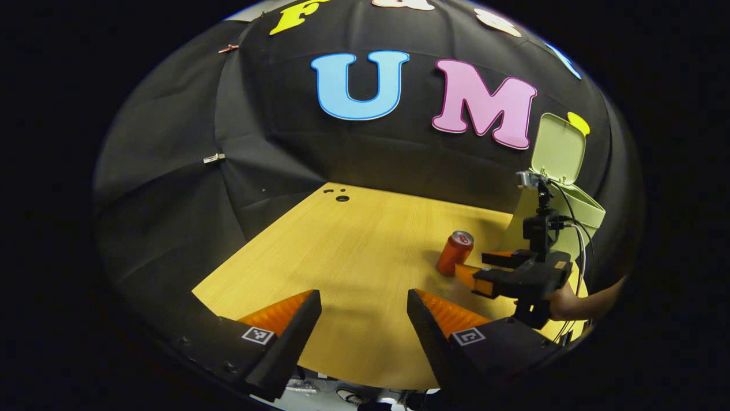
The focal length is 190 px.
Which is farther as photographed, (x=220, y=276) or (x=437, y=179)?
(x=437, y=179)

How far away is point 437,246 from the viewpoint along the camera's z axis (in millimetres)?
490

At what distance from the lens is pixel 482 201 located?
634 millimetres

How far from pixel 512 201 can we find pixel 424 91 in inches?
22.57

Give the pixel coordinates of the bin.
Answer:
[585, 209]

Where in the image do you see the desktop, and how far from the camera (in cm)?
(343, 246), 47.8 cm

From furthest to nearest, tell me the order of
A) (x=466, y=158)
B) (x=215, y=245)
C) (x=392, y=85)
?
1. (x=215, y=245)
2. (x=466, y=158)
3. (x=392, y=85)

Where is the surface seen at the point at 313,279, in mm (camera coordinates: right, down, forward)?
(-114, 183, 366)

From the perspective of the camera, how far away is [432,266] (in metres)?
0.419

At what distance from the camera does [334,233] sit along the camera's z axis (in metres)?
0.531

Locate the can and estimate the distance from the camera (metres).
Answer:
(455, 253), 0.358 metres

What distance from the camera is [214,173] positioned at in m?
0.574

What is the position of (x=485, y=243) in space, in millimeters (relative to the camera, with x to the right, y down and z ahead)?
(390, 133, 492)

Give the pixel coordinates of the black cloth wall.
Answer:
(181,171)

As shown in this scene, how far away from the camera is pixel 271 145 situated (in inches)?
27.93

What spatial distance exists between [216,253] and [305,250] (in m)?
0.585

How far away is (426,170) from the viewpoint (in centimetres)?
64.0

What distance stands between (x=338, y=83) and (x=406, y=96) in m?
0.239

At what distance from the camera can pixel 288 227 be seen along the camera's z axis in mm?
545

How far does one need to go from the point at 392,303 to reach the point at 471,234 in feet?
1.293

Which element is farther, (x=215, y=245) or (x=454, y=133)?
(x=215, y=245)
